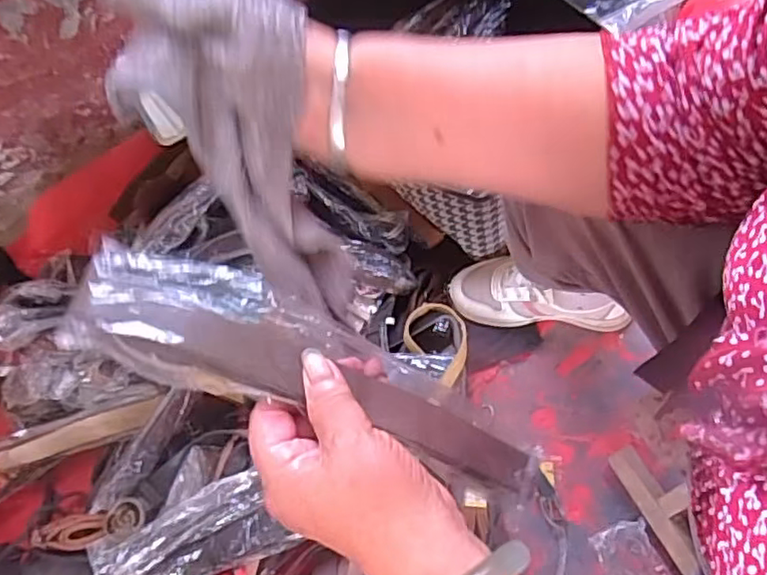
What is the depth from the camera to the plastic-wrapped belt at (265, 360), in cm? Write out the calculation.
Edge pixels: (69, 311), (532, 458)
True size parallel to the image plane: about 25.4 cm
Apparent size = sqrt((532 - 69)^2 + (458 - 311)^2) = 486 px
Focal length: about 630 px
Depth = focal length * true size / apparent size = 630 * 25.4 / 486 = 32.9 cm
